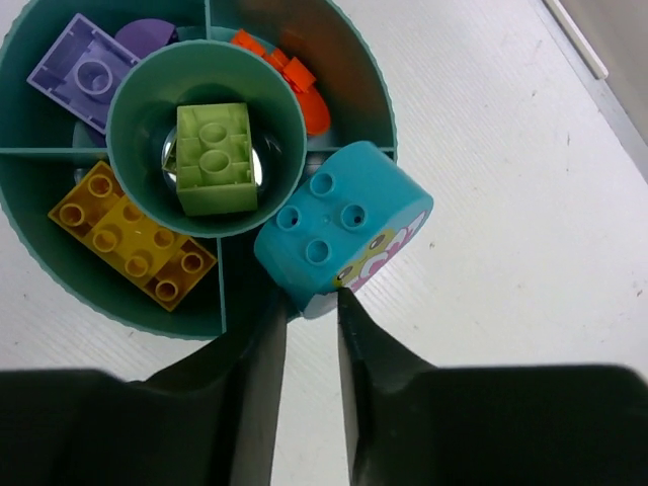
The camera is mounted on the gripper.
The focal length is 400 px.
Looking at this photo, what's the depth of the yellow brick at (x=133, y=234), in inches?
6.5

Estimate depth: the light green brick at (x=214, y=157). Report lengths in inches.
5.7

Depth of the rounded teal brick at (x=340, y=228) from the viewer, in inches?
5.2

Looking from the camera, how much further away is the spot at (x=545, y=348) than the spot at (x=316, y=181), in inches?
7.2

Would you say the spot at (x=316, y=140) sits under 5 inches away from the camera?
No

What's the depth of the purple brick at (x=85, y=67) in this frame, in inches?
5.7

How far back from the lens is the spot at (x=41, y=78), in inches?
5.6

